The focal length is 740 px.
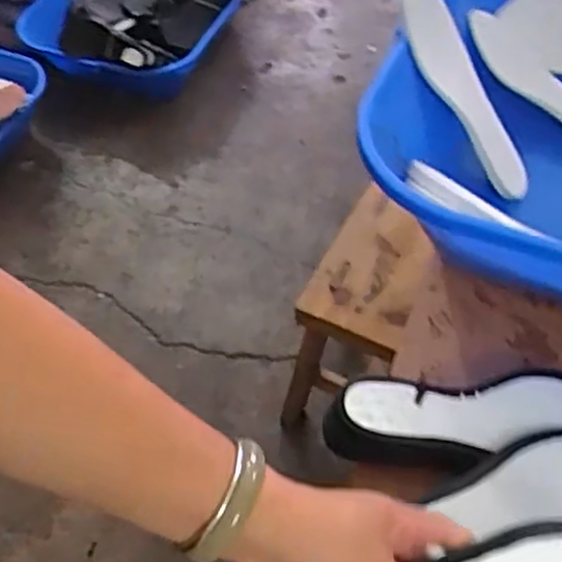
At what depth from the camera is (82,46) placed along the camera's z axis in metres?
1.864

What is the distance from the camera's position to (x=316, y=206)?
1730 millimetres

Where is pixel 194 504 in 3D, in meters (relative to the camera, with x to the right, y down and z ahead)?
(-0.045, 0.116, 0.392)

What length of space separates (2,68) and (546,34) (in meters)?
1.435

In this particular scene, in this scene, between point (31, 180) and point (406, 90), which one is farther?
point (31, 180)

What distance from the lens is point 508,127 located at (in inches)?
31.34

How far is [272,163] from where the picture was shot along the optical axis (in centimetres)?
180.6

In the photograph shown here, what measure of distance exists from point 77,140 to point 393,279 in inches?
47.67

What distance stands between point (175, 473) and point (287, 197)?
1.420 m

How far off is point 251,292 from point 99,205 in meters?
0.464

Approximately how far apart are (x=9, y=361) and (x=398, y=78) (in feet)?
1.716

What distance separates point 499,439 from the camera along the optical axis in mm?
598

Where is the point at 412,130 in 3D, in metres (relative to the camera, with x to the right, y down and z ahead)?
(0.139, -0.159, 0.770)

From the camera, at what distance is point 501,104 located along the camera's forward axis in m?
0.797

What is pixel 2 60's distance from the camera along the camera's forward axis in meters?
1.866

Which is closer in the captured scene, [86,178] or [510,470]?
[510,470]

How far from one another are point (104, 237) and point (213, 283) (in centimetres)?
28.8

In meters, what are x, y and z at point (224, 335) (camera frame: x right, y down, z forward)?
(-0.117, 0.113, 1.548)

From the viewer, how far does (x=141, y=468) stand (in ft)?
1.213

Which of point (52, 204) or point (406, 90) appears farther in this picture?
point (52, 204)

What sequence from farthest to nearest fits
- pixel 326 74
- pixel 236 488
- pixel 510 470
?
pixel 326 74 → pixel 510 470 → pixel 236 488

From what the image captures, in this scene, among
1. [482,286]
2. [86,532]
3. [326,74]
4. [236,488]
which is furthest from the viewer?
[326,74]

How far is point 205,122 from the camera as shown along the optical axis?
1908mm
